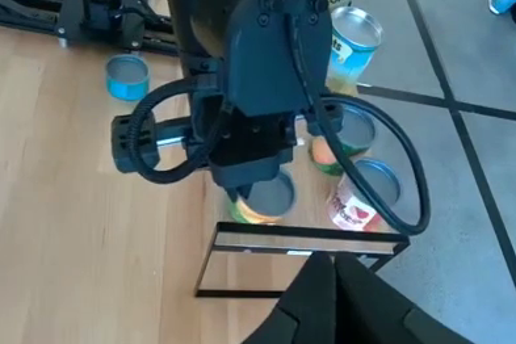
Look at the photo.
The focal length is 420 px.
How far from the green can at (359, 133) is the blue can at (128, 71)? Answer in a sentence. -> In the real scene, the blue can at (128, 71) and the green can at (359, 133) are separated by 15.0 inches, point to point.
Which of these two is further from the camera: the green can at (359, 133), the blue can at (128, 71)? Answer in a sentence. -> In terms of distance to the camera, between the green can at (359, 133) and the blue can at (128, 71) the larger belongs to the blue can.
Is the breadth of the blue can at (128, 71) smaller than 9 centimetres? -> yes
